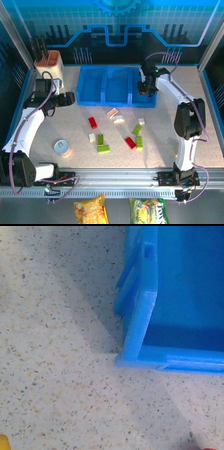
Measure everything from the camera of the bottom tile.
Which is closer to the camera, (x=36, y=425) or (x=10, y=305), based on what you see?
(x=36, y=425)

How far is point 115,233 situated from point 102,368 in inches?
6.16

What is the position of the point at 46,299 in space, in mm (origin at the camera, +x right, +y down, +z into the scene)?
(-66, -39, 292)

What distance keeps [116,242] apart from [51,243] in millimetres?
71

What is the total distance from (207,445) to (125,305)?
0.536 feet

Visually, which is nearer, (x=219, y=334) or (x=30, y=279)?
(x=30, y=279)

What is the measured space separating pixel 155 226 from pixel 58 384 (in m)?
0.162

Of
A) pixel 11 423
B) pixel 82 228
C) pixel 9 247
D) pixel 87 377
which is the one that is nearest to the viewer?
pixel 11 423

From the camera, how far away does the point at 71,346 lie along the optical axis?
284 mm

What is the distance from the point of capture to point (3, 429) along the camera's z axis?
0.827ft

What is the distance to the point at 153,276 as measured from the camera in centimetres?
19.6

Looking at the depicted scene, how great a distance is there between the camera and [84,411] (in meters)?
0.269

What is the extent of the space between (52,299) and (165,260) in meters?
0.136

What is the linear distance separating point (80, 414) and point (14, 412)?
5.9 centimetres

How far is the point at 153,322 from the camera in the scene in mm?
306

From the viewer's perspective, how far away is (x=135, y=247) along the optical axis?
0.215 metres

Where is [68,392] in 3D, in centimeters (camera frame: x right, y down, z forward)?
(-4.1, 5.2, 27.1)

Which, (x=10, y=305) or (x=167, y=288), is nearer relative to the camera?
(x=10, y=305)

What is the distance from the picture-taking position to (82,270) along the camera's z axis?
1.013 ft

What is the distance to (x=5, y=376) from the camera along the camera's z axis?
10.42 inches

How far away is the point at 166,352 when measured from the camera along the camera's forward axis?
9.49 inches

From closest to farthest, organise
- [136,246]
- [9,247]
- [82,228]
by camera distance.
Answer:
[136,246]
[9,247]
[82,228]

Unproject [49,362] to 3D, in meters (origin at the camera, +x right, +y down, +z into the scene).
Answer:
(-0.059, 0.023, 0.276)
